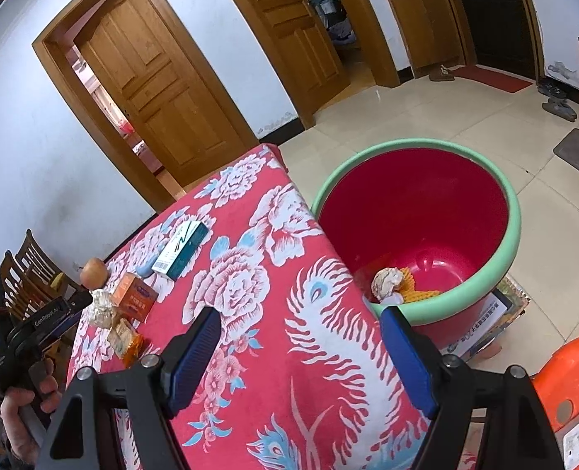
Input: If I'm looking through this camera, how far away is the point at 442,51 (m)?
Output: ~1.594 metres
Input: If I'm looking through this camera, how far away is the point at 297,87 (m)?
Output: ~1.653 metres
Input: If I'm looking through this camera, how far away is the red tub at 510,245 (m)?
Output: ~0.146 metres
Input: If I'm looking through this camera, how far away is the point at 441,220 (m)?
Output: ~0.356 metres
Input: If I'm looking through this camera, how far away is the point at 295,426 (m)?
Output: ~0.132 metres
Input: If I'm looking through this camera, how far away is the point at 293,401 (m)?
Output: ~0.146 metres
